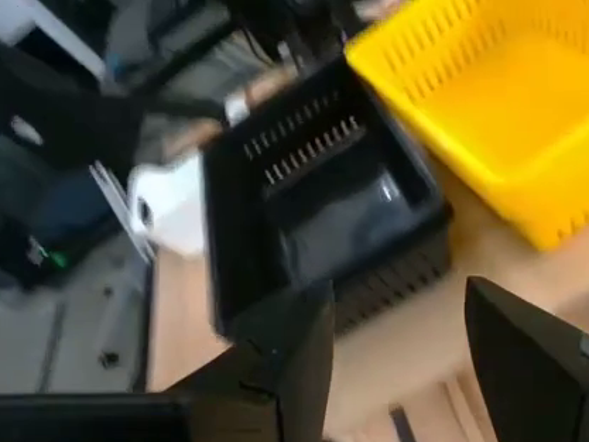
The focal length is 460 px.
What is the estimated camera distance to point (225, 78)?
969 mm

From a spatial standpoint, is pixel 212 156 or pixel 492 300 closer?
pixel 492 300

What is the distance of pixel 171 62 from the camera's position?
996 millimetres

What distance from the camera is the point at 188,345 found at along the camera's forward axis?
0.551 m

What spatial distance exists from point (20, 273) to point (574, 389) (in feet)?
3.000

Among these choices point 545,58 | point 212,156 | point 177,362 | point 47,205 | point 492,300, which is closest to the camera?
point 492,300

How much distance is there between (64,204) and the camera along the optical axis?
89.8 cm

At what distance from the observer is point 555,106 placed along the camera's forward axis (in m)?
0.226

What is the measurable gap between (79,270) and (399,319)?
0.748m

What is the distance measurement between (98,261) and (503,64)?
0.743 m

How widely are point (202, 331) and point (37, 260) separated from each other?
0.453 metres

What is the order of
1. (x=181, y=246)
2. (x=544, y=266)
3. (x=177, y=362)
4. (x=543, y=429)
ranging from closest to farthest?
(x=543, y=429) < (x=544, y=266) < (x=177, y=362) < (x=181, y=246)

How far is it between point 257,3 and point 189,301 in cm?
69.2

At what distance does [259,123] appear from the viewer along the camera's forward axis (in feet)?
1.004

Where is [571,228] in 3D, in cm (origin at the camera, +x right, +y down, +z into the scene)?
(12.5, 0.3, 19.3)

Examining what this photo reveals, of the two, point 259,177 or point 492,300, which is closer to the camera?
point 492,300

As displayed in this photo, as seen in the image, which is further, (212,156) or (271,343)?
(212,156)

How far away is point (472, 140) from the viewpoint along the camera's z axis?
249 mm

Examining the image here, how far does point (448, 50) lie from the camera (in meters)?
0.267

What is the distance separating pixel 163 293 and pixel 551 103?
54.2 cm

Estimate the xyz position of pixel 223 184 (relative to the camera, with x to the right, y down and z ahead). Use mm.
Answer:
(-42, -23, 291)

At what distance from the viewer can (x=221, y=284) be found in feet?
0.734

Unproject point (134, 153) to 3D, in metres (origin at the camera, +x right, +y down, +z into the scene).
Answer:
(-0.238, -0.103, 0.738)
